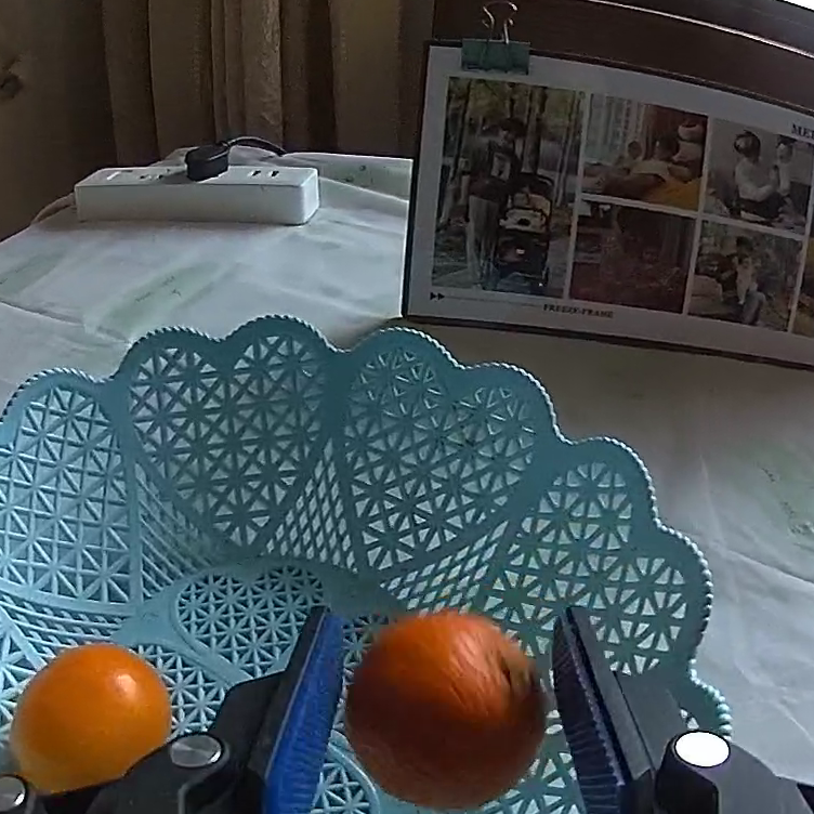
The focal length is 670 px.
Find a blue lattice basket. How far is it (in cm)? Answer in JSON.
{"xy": [255, 465], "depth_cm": 21.7}
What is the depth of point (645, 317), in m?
0.328
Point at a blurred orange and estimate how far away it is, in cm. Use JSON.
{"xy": [445, 709], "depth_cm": 9.7}
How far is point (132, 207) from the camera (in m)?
0.415
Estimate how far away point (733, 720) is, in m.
0.176
